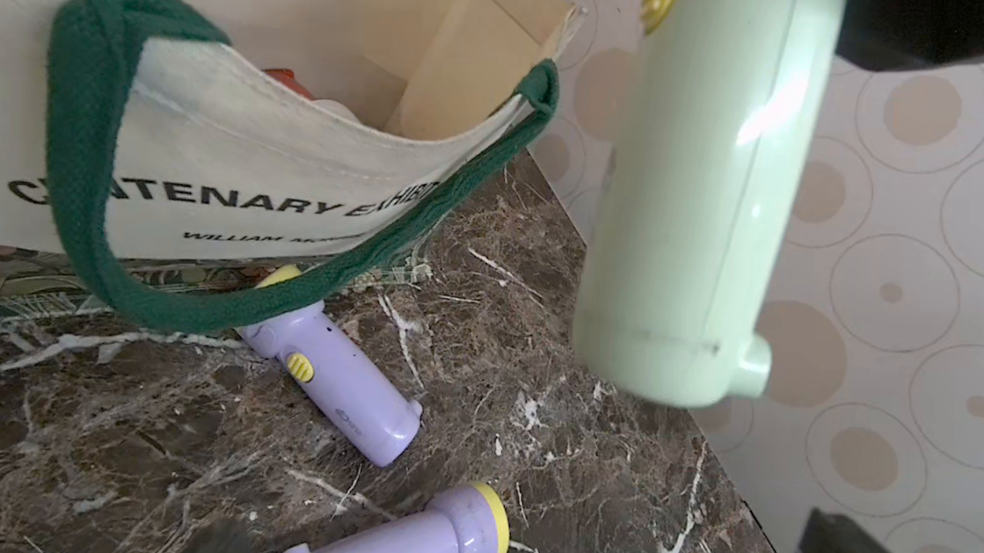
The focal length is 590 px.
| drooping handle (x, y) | (98, 146) |
